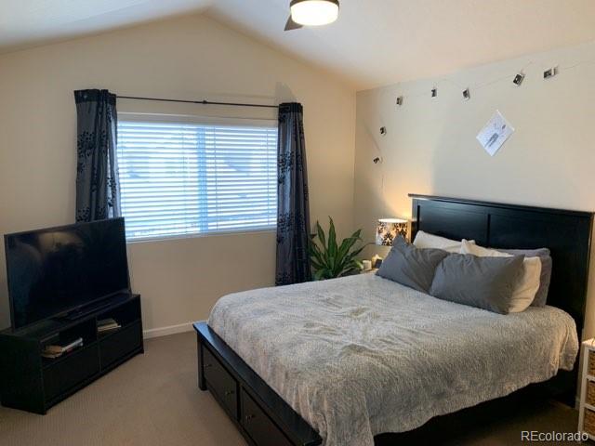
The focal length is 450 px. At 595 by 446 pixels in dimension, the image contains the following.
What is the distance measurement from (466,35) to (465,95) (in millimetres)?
578

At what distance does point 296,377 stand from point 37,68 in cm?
311

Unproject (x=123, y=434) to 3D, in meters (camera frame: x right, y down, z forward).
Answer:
(-1.06, 1.28, 2.70)

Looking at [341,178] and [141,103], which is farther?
[341,178]

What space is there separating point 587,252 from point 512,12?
1.54m

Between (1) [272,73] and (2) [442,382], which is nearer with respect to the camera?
(2) [442,382]

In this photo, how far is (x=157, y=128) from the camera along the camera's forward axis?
13.2 ft

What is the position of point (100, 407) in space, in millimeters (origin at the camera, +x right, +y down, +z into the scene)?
(-1324, 1242, 2998)

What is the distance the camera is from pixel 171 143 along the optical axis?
4.11 metres

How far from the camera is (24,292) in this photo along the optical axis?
2930 mm

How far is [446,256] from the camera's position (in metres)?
3.25

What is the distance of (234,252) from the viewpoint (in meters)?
4.52

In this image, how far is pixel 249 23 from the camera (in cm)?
403

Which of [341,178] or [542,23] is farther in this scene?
[341,178]

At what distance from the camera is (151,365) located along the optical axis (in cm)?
362

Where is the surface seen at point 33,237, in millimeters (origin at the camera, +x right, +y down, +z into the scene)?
(-1776, 97, 2990)

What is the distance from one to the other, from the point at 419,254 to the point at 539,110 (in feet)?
4.24

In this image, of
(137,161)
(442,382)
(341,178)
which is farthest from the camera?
(341,178)

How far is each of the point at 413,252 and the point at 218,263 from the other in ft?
6.48

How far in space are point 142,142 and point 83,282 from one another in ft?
4.42

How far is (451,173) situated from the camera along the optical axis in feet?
12.4

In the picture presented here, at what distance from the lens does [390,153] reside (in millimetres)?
4469

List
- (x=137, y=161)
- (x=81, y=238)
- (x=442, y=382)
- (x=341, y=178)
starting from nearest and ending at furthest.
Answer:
(x=442, y=382)
(x=81, y=238)
(x=137, y=161)
(x=341, y=178)
